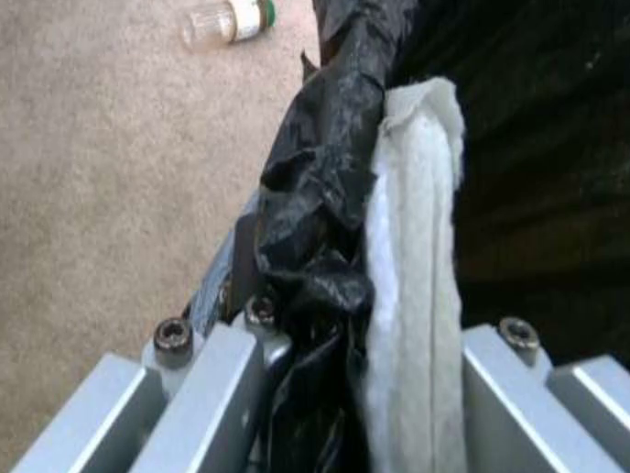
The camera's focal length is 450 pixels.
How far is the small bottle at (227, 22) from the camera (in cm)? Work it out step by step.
True size ≈ 16.5 cm
Endpoints: (181, 31), (276, 14)
Size in the image = √((276 - 181)² + (31 - 14)²) = 97 px
Depth = focal length × true size / size in the image = 450 × 16.5 / 97 = 76.5 cm
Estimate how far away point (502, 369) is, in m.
0.082
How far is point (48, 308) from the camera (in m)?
0.471
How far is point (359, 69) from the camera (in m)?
0.115
